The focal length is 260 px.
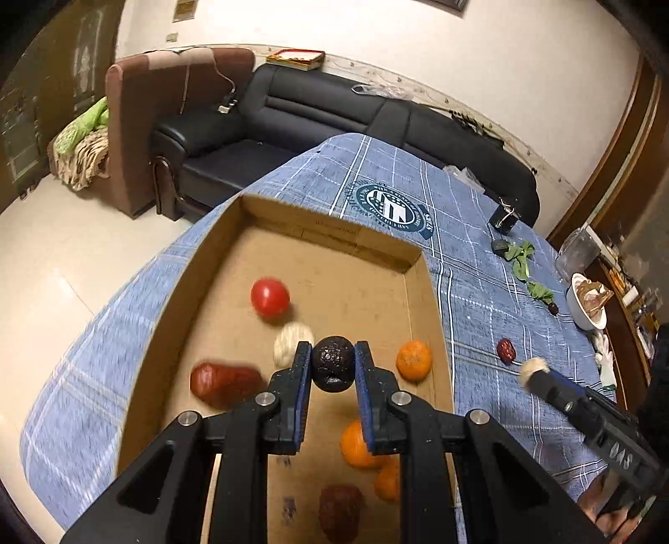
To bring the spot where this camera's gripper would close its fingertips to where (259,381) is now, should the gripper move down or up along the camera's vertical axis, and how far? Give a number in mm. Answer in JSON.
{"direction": "down", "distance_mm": 31}

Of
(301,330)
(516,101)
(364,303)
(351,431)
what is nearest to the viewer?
(351,431)

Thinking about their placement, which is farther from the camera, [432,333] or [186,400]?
[432,333]

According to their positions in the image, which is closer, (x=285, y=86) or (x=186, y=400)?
(x=186, y=400)

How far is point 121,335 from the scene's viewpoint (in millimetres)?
147

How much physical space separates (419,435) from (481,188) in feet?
3.883

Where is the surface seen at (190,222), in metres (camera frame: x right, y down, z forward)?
(-0.816, -0.337, 1.287)

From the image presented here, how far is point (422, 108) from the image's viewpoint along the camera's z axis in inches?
42.95

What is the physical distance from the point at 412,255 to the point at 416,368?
0.131 m

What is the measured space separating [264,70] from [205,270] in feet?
5.148

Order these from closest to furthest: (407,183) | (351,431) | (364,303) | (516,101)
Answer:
(351,431), (364,303), (407,183), (516,101)

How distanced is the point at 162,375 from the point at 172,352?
0.020m

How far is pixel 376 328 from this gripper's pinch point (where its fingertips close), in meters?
0.109

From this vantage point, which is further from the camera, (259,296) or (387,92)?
(387,92)

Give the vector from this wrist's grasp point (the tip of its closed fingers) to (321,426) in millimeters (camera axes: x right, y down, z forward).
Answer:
(-8, 67, 29)

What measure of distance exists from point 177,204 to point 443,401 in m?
1.469

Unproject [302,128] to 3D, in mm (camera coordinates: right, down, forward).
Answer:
(-165, -813, 1188)

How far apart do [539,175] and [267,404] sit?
6.074 feet

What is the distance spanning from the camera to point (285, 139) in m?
1.228

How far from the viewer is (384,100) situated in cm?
107.5

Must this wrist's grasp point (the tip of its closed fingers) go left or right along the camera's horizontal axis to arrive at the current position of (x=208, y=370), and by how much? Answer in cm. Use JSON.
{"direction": "left", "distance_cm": 7.4}

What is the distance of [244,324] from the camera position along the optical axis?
191mm

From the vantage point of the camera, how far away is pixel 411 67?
1051 mm

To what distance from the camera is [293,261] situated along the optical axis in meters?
0.249

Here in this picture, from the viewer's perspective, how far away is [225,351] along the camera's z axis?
17.3 centimetres

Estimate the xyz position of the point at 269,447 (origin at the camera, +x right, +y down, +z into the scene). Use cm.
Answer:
(-1.9, 5.0, 6.4)

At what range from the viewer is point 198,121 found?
1.005 m
